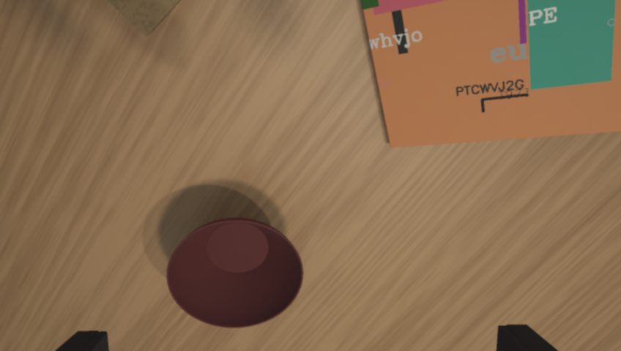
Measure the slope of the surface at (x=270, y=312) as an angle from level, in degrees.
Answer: 70
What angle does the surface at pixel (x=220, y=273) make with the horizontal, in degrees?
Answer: 48
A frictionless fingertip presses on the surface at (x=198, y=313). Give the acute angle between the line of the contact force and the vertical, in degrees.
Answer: 70
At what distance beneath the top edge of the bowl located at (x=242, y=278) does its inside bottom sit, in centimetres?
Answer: 3.3
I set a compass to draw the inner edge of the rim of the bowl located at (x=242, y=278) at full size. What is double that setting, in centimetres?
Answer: 8.6
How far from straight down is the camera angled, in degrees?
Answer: 27
